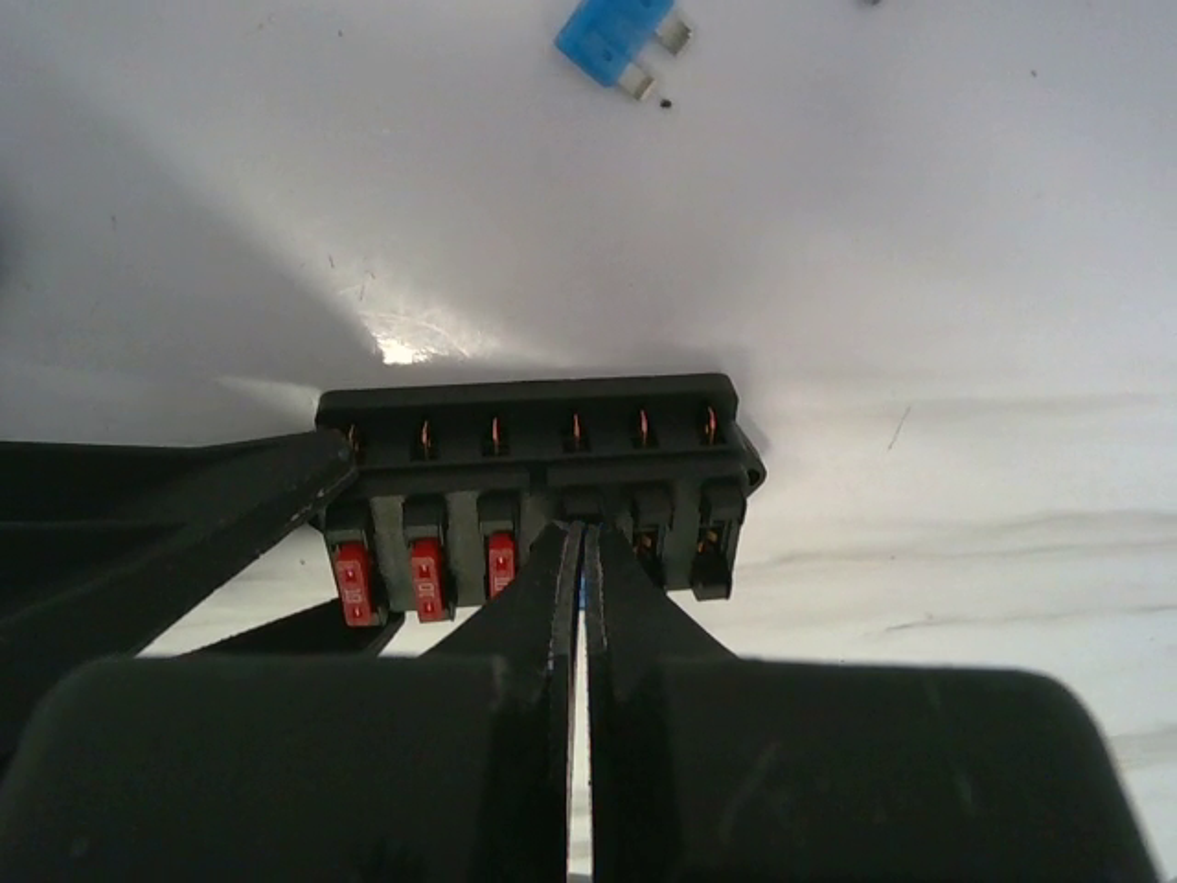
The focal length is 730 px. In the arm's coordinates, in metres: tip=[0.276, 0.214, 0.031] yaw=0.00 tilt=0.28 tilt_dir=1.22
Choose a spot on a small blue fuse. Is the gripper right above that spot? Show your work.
Small blue fuse: pixel (607, 35)
Going straight down, the gripper lands at: (557, 442)
Offset right in the picture ≈ 0.011 m
Offset up in the picture ≈ 0.087 m
Picture right, in the arm's axes = (cos(yaw), sin(yaw)) = (cos(0.00), sin(0.00)) = (1.000, 0.000)
Picture up, in the arm's axes = (-sin(yaw), cos(yaw)) = (0.000, 1.000)
Move = offset right × picture right + offset up × picture up = 0.011 × (1.000, 0.000) + 0.087 × (0.000, 1.000) = (0.011, 0.087) m
Target = tip + move = (0.276, 0.214) + (0.011, 0.087) = (0.287, 0.301) m
Distance to move = √(0.011² + 0.087²) = 0.088 m
Lined up (within 0.02 m)? 0.088 ≥ 0.02, so no
